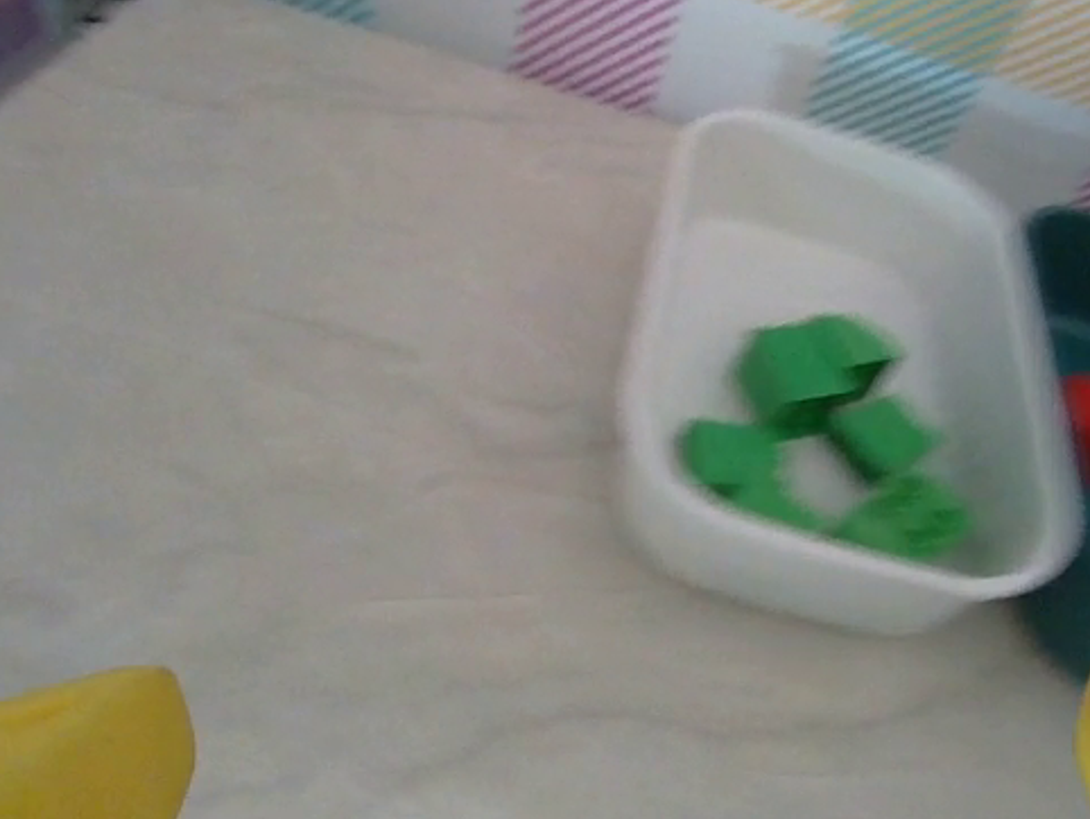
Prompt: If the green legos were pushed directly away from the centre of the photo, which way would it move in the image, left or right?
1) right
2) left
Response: 1) right

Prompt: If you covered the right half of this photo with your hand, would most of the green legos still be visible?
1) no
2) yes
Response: 1) no

